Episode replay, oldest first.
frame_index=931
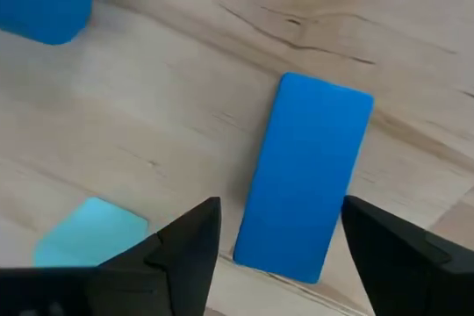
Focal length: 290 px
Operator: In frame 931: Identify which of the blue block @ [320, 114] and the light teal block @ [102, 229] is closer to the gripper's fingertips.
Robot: The blue block.
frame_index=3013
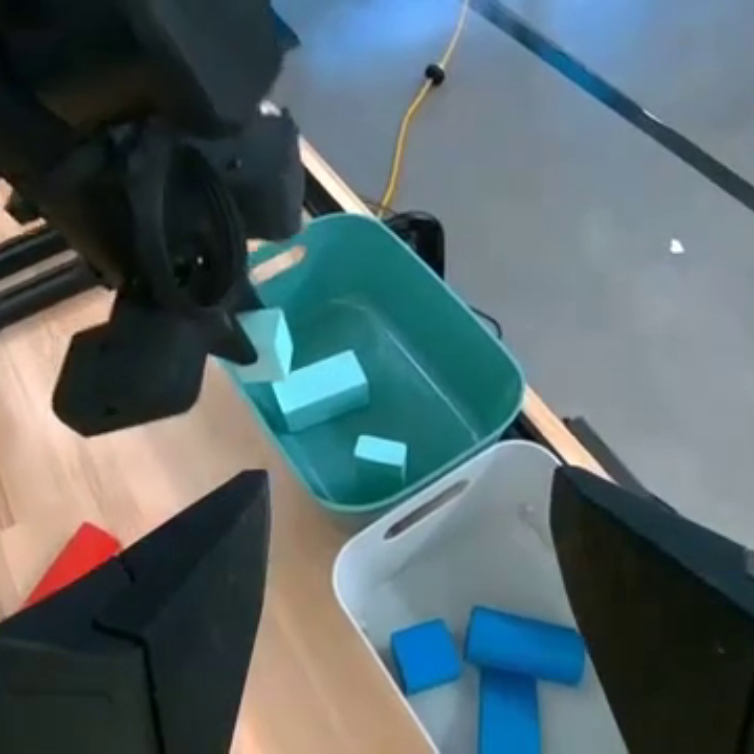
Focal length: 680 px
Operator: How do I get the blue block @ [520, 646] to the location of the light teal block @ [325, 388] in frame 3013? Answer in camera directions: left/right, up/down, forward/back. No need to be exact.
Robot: Left by 11 cm; up by 14 cm; forward by 9 cm.
